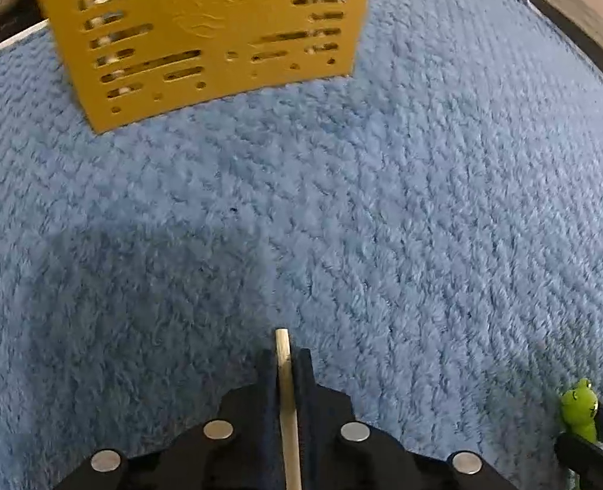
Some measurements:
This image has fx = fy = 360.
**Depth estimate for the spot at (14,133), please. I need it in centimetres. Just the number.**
15.8

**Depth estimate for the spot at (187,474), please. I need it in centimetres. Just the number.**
5.9

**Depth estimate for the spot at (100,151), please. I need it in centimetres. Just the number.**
15.6

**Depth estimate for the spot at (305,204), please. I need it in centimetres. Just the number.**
15.4

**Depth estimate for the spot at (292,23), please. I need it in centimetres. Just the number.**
15.4

